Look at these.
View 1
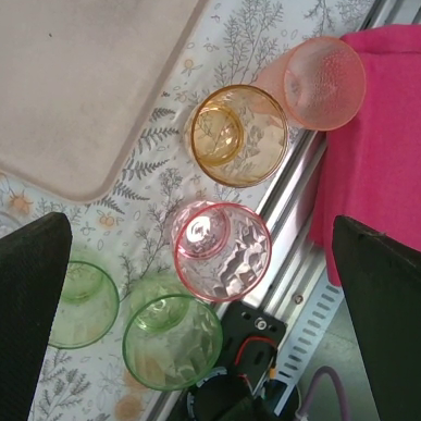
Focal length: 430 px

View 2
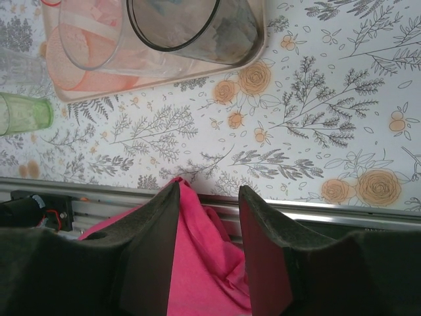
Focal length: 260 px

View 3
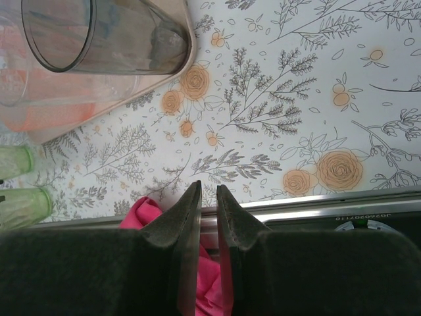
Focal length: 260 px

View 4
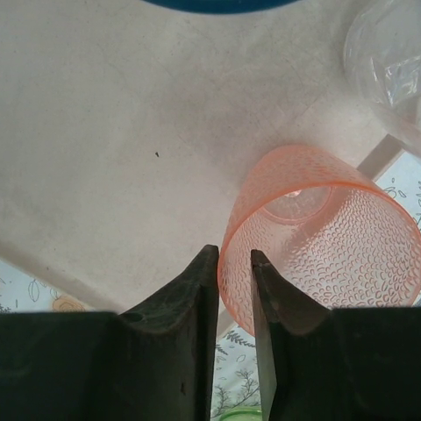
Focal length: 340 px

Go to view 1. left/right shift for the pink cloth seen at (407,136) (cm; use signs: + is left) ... -20.8
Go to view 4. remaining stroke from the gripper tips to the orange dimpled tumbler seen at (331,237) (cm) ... 3.1
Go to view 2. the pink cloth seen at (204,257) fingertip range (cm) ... 19.7
